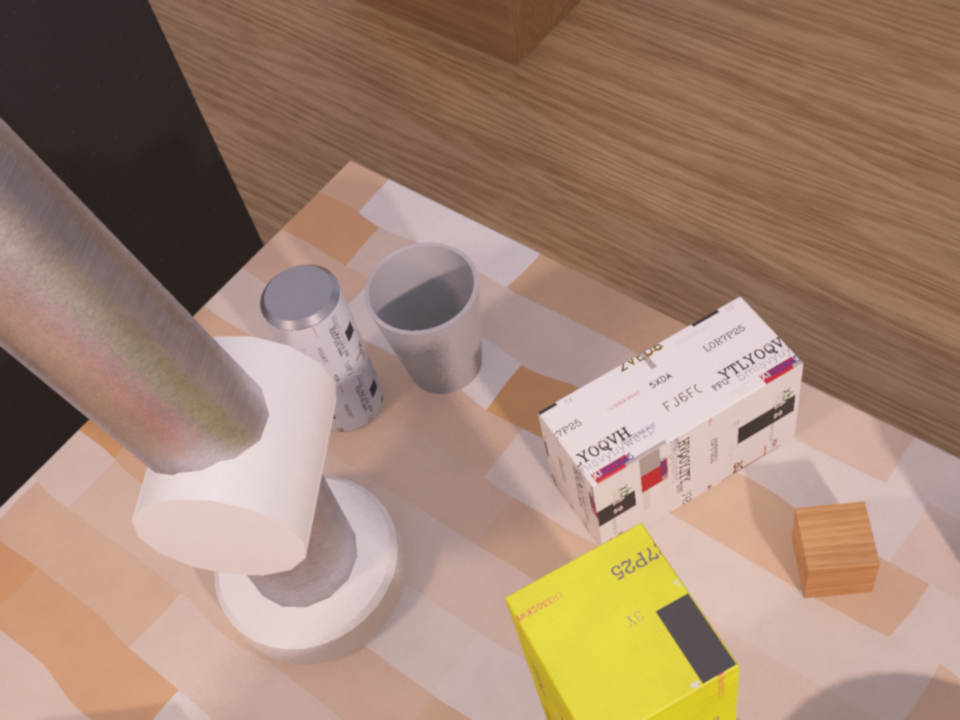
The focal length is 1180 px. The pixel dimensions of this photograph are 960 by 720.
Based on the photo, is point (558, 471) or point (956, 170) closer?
point (558, 471)

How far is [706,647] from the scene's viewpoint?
51.3 cm

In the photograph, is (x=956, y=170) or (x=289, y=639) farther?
(x=956, y=170)

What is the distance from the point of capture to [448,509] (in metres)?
0.806

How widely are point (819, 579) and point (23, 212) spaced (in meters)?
0.490

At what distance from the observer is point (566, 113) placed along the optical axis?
6.766 ft

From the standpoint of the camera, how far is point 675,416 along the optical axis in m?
0.714

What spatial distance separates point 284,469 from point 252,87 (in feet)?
5.710

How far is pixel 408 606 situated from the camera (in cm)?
77.0

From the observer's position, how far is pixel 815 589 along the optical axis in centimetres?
72.1

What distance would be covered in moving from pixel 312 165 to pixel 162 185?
0.930m

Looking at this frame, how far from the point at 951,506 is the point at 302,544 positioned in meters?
0.412

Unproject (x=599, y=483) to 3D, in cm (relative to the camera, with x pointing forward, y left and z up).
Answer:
(69.8, -7.0, -7.3)

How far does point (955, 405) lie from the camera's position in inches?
64.02

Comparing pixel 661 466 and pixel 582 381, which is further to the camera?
pixel 582 381

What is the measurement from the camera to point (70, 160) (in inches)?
42.11

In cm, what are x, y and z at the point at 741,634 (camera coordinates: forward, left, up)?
(72.5, -16.0, -16.8)
